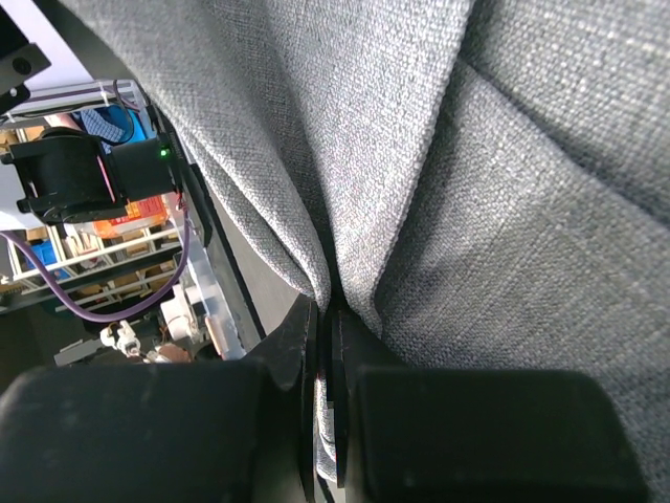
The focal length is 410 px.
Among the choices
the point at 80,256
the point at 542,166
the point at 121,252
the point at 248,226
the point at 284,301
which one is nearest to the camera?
the point at 542,166

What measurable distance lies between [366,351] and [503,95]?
0.055 metres

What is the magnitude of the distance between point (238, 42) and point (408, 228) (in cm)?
7.2

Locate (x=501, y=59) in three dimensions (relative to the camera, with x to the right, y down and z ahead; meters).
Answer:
(0.027, -0.031, 0.066)

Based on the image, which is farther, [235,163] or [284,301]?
[284,301]

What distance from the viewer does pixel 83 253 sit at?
2.397 meters

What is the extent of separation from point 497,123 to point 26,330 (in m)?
3.320

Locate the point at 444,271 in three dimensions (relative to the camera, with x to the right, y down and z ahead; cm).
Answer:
(2.5, 0.5, 9.4)

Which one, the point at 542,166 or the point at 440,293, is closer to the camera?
the point at 542,166

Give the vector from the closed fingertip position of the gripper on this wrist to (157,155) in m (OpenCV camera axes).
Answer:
(-0.191, -0.121, 0.293)

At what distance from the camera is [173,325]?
97.6 centimetres

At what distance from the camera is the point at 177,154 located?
45.0 cm

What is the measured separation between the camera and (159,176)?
0.444 m

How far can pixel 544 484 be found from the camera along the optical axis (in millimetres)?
28

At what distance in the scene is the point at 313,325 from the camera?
10.9cm

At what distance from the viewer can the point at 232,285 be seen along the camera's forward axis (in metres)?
0.428

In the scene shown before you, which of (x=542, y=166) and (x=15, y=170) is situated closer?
(x=542, y=166)

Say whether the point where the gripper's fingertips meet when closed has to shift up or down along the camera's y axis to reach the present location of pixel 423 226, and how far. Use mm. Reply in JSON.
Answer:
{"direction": "up", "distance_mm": 24}

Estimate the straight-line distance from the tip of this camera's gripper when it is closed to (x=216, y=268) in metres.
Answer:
0.358

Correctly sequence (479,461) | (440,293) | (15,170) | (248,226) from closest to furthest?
(479,461) < (440,293) < (248,226) < (15,170)

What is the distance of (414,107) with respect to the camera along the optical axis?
0.270 ft

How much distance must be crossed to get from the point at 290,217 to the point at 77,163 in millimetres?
373

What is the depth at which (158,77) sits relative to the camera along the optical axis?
10.4cm

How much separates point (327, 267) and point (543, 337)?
6.7cm

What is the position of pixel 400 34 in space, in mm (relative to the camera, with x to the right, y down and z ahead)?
(13, -43, 81)

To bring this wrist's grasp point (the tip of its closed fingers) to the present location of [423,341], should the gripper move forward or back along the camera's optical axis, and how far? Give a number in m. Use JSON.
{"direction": "back", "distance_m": 0.044}
